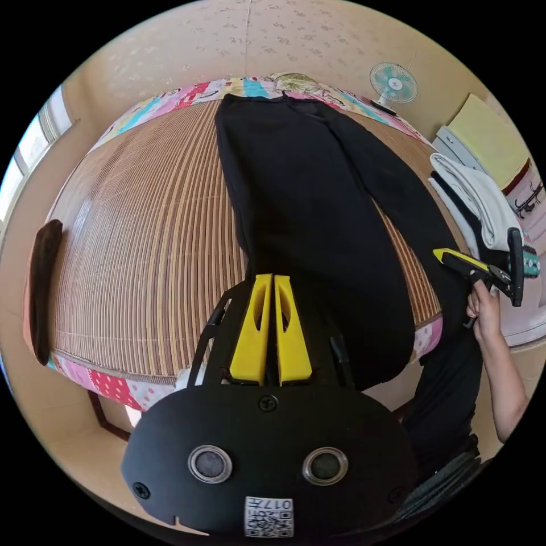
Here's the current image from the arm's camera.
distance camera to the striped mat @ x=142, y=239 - 8.3 in
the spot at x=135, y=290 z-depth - 7.3 in
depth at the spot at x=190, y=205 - 9.2 in
